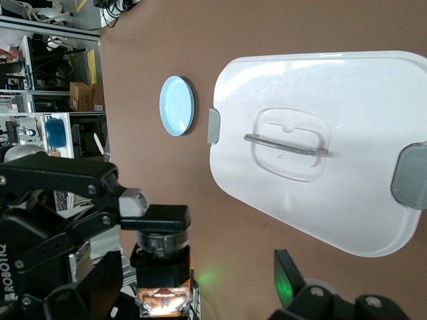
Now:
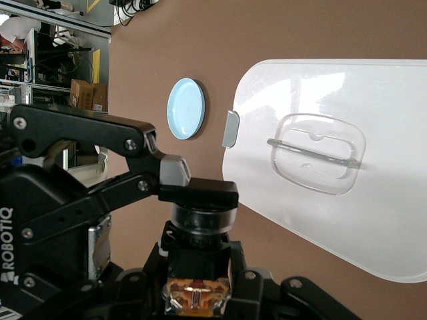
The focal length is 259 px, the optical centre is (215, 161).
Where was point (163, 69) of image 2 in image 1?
[152, 68]
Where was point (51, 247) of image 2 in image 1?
[41, 270]
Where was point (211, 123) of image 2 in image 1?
[202, 117]
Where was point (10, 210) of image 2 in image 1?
[4, 246]
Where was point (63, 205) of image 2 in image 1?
[45, 239]
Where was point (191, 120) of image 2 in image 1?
[182, 116]
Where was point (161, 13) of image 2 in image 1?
[144, 13]
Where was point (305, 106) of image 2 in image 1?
[276, 100]
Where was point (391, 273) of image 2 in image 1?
[363, 250]
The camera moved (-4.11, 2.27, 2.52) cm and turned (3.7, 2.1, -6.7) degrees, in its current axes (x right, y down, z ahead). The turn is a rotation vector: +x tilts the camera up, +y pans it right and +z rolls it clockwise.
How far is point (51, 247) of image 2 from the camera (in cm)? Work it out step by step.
Same point in image 1: (41, 270)
Lens distortion: small
With the camera's turn undone = (41, 270) rotated by (-3.7, -2.1, 6.7) degrees = (8, 270)
Parallax in x = 8 − 51 = -43 px
Pixels from centre = 8 − 215 = -207 px
Depth = (focal length × move right − pixels from centre × move ahead) / parallax = (259 × (-4.11) − (-207) × 2.52) / (-43) = (-1064.49 − (-521.64)) / (-43) = -542.85 / (-43) = 12.6 cm
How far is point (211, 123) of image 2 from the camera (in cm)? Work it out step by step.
Same point in image 1: (202, 117)
Lens distortion: small
With the camera's turn undone = (202, 117) rotated by (-3.7, -2.1, 6.7) degrees = (197, 132)
Parallax in x = 197 − 211 = -14 px
Pixels from centre = 197 − 215 = -18 px
Depth = (focal length × move right − pixels from centre × move ahead) / parallax = (259 × (-4.11) − (-18) × 2.52) / (-14) = (-1064.49 − (-45.36)) / (-14) = -1019.13 / (-14) = 72.8 cm
